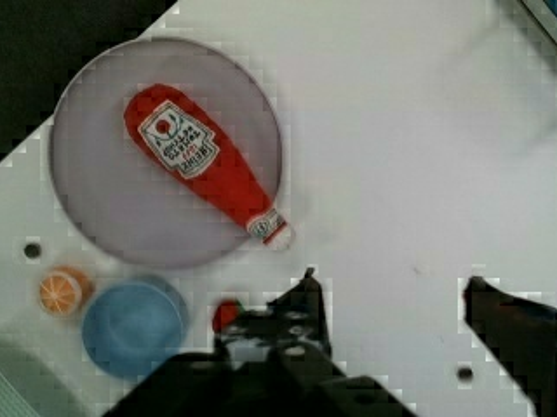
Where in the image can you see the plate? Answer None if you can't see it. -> (105,190)
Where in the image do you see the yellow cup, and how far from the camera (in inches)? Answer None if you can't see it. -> None
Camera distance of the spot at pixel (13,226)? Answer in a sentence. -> The camera is 22.9 in from the spot at pixel (13,226).
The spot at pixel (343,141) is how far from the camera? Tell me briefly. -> 22.8 in, roughly.
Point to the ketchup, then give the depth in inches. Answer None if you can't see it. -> (202,160), 21.2 in
